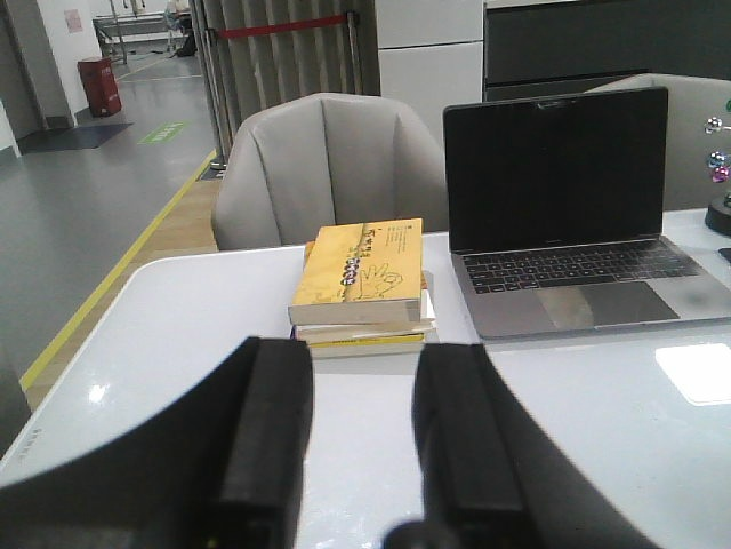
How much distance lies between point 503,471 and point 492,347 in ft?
1.841

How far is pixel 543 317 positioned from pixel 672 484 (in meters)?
0.232

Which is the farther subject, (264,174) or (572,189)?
(264,174)

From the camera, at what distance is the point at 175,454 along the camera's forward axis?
2.91 inches

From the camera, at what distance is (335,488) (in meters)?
0.468

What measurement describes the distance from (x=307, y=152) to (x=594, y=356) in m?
0.724

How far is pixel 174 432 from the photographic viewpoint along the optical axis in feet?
0.261

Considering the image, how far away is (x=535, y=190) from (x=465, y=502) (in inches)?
29.83

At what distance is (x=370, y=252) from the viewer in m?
0.707

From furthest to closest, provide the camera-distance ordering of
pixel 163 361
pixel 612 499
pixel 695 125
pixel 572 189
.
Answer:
pixel 695 125 > pixel 572 189 > pixel 163 361 > pixel 612 499

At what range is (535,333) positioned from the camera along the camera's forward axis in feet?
2.039

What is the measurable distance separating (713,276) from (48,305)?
246.5 cm

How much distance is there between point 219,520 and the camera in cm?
7.2

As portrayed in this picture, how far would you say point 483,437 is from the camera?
84mm

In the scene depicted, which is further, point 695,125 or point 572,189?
point 695,125

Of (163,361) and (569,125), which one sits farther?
(569,125)

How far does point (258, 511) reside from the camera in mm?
72

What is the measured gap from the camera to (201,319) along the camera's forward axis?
2.372 feet

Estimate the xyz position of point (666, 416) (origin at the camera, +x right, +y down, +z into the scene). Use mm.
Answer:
(269, 150, 506)

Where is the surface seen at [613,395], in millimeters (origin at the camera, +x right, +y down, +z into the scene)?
(235, 139, 537)

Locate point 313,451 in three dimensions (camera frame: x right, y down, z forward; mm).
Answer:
(-48, 182, 506)

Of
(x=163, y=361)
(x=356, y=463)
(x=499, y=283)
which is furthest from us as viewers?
(x=499, y=283)

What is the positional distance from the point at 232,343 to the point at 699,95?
0.939 m
